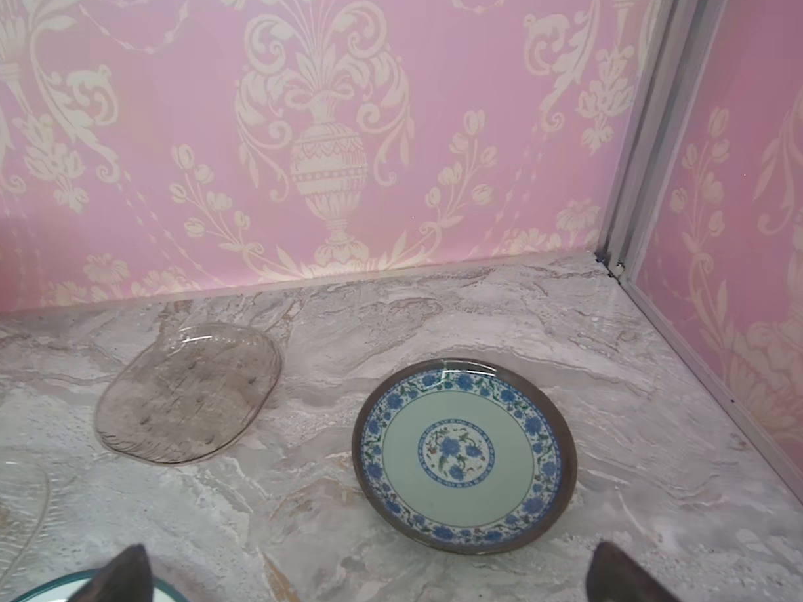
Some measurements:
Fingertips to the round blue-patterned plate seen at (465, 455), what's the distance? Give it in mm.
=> Approx. 238 millimeters.
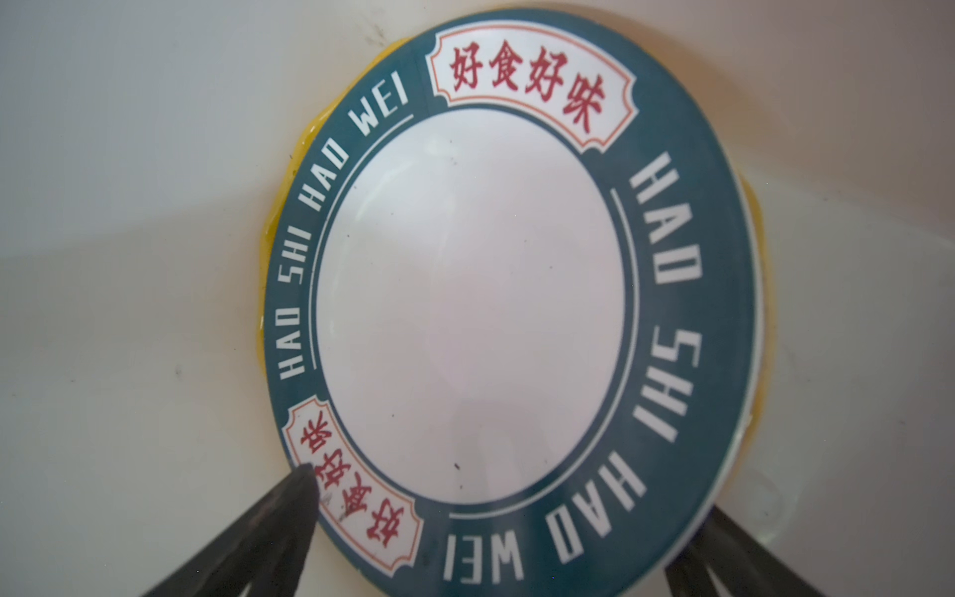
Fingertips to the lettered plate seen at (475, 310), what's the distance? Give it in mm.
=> Approx. 52 millimeters.
